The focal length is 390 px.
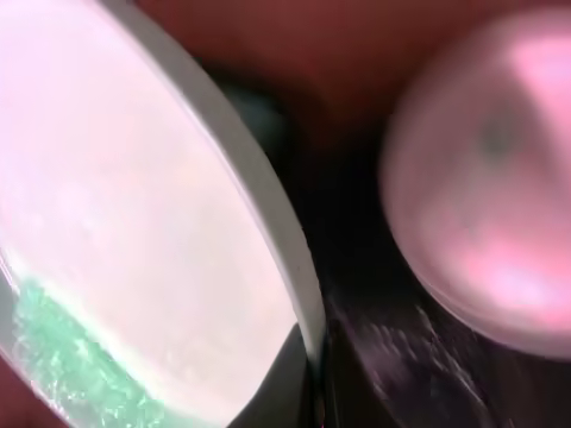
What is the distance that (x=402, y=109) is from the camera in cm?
28.9

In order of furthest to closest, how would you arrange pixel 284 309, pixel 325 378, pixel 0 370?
1. pixel 0 370
2. pixel 284 309
3. pixel 325 378

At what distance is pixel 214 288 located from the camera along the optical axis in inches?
4.12

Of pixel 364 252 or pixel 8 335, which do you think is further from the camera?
pixel 364 252

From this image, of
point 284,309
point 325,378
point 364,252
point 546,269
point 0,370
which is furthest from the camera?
point 0,370

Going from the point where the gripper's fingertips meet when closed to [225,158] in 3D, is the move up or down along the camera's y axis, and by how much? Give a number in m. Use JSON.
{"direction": "up", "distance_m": 0.046}

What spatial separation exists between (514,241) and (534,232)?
0.013 meters

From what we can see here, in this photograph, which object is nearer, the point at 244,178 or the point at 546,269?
the point at 244,178

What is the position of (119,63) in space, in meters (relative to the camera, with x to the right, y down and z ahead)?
(-0.037, -0.034, 0.090)

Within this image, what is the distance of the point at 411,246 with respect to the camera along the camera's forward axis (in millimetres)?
248

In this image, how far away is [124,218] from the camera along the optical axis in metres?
0.113

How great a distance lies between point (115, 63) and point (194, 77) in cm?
2.2

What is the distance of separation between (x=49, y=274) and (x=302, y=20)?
298mm

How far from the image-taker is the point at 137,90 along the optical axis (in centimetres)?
9.1

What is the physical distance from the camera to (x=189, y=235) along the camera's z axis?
10.3cm

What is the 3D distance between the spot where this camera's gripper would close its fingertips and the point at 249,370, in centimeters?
2.4

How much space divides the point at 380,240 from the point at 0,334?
21.5 centimetres

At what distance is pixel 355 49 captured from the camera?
31.7 centimetres

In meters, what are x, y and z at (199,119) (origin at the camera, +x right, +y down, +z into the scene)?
(-0.017, -0.019, 0.080)

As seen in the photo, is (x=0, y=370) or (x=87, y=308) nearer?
(x=87, y=308)

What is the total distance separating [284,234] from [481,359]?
214mm

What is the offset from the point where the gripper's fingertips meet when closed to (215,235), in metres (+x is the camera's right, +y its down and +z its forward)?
(-0.024, -0.029, 0.003)

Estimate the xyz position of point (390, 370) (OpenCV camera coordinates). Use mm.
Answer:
(71, 105, 255)

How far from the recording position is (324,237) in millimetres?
290

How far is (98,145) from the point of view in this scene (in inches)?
4.17

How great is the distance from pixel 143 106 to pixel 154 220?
31mm

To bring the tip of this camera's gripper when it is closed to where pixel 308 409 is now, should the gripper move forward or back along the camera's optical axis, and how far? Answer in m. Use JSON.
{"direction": "back", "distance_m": 0.033}
